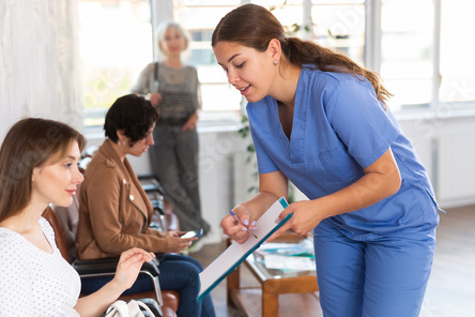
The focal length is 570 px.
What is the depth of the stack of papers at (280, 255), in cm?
306.8
